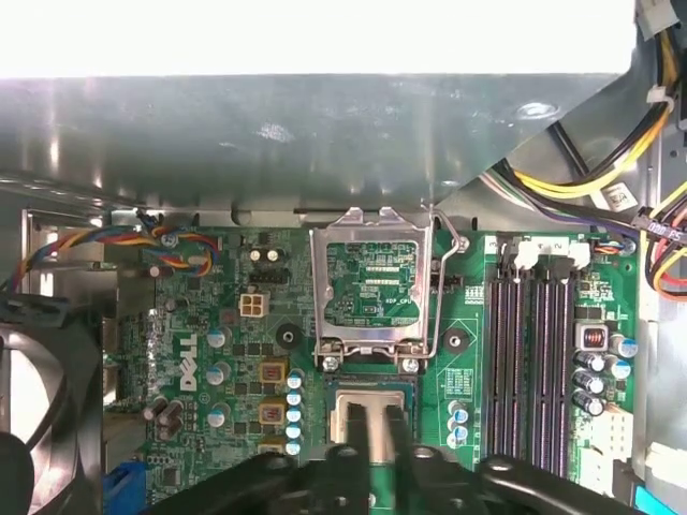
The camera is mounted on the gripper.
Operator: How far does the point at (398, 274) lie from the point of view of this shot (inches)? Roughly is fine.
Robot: 7 in.
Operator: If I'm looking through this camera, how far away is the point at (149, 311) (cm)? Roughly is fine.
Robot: 19 cm.
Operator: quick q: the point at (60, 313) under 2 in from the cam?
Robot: No.
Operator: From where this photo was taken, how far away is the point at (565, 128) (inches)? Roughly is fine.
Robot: 8 in.
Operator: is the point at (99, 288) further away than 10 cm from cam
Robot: Yes.
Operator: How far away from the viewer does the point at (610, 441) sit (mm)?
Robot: 177 mm.
